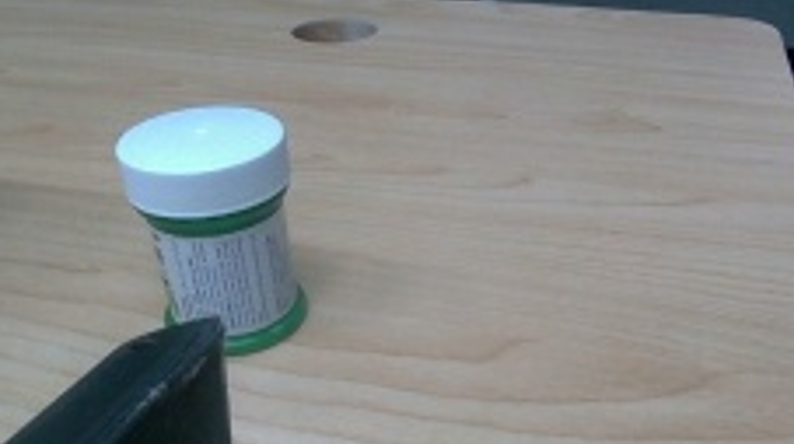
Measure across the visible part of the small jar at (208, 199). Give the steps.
Actual span ≈ 6.3 cm
Endpoints: (196, 111), (231, 354)
Span in pixels = √((231 − 196)² + (354 − 111)²) = 246 px
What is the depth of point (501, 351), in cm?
20.5
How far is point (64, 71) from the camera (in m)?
0.383
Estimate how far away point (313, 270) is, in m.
0.237
